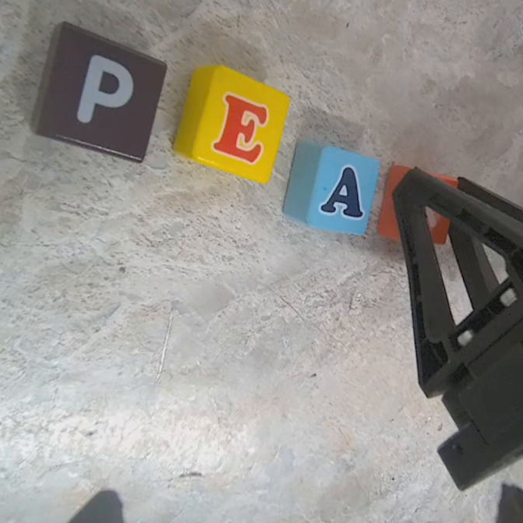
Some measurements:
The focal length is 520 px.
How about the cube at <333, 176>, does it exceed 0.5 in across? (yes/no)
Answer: Yes.
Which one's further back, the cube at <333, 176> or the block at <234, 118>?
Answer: cube
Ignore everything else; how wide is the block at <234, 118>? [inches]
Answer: 1.2
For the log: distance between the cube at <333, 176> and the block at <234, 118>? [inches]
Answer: 1.8
